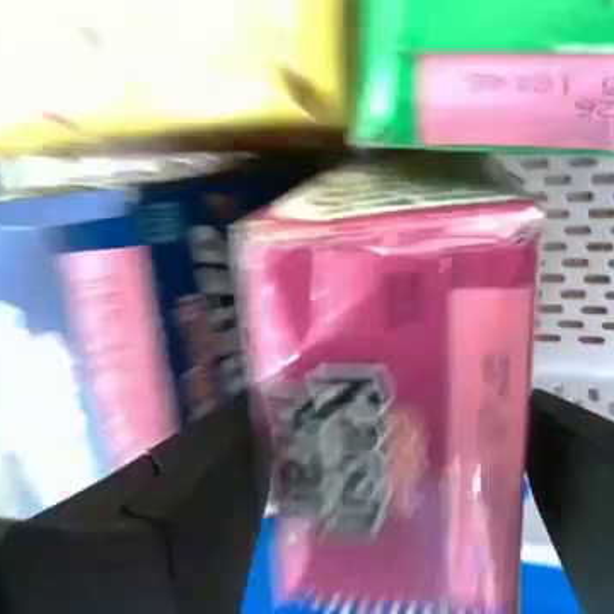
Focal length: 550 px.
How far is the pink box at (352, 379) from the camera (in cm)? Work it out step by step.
Real span ≈ 3.9 cm
Endpoints: (251, 375), (529, 387)
Span in pixels = √((529 − 251)² + (387 − 375)²) = 278 px
Distance = focal length × real span / span in pixels = 550 × 3.9 / 278 = 7.7 cm
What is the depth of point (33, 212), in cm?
8.8
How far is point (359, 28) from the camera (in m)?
0.069
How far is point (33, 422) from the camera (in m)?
0.100
